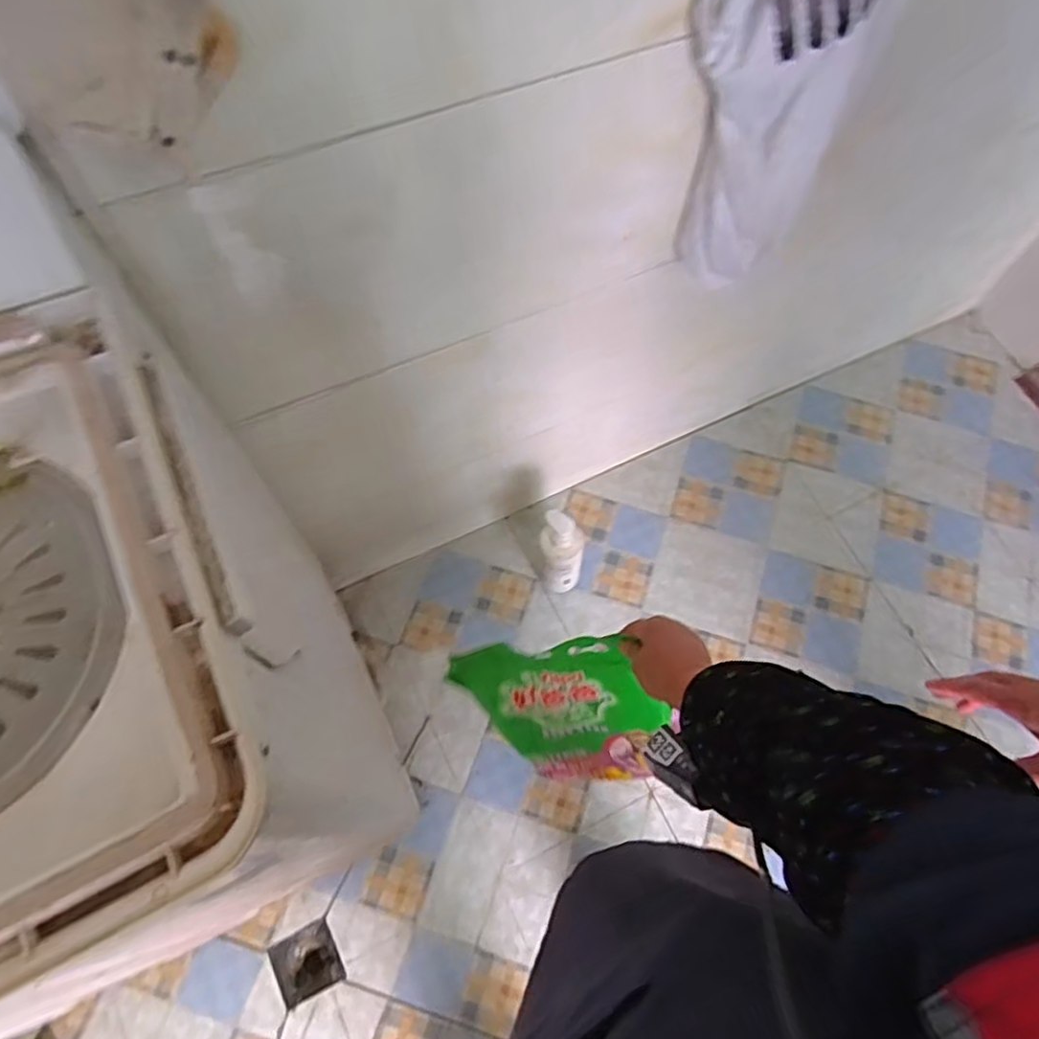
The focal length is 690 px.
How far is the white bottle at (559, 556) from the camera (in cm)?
124.1
